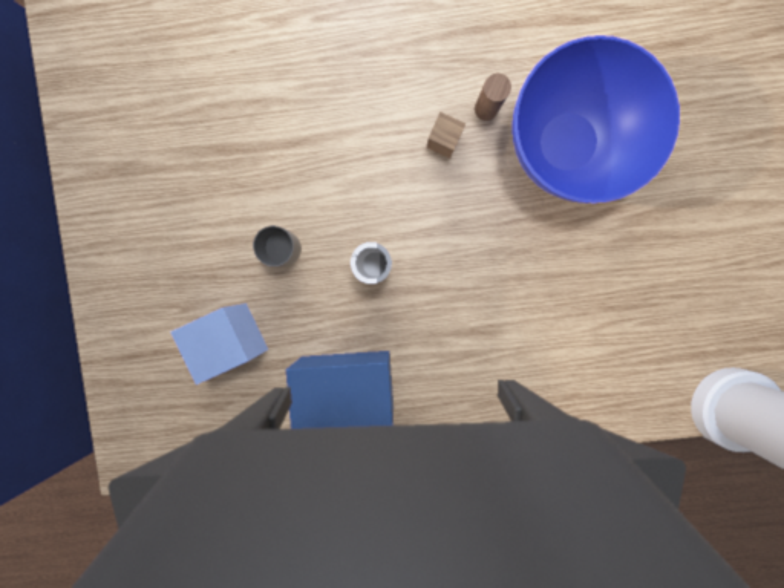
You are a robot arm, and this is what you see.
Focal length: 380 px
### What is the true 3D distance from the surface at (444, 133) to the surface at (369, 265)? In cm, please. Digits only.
16.1

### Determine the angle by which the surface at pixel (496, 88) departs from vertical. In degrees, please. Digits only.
90

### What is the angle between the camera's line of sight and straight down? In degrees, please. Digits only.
3

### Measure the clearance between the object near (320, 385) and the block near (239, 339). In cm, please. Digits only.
4.0

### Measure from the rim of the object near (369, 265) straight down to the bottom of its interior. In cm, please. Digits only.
5.7

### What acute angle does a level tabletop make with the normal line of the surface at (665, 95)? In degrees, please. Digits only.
11

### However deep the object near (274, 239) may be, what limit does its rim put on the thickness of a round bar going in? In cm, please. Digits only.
4.1

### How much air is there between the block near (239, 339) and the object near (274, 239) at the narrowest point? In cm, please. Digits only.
5.6

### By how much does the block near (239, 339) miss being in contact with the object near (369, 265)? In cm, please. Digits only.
13.5

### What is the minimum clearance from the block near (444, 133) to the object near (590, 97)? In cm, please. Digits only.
4.7

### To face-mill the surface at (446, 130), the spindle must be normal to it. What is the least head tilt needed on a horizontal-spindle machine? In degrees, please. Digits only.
90

